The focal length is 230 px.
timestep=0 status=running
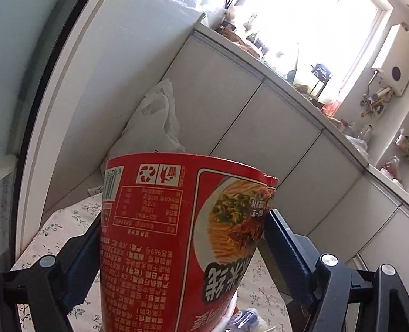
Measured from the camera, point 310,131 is 106.9 centimeters away.
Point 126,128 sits 92.9 centimeters from the camera.
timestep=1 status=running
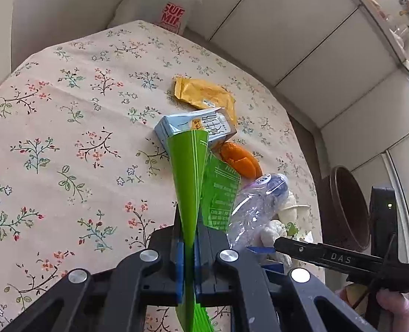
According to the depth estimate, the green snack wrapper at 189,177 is 10.0 centimeters from the camera.
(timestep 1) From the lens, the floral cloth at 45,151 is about 20.6 centimeters away.
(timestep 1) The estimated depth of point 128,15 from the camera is 66.3 centimeters.
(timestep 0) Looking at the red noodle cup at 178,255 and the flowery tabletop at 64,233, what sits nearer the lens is the red noodle cup.
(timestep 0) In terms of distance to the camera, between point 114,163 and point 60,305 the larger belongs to point 114,163.
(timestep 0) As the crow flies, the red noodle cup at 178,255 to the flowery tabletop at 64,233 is 37.0 centimeters.
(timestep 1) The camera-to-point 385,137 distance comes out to 79.5 centimeters.
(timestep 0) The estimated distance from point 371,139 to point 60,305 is 204.0 centimeters.
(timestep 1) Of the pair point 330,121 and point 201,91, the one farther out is point 330,121.
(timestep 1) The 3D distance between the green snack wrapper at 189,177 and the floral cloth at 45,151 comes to 19.9 centimeters.
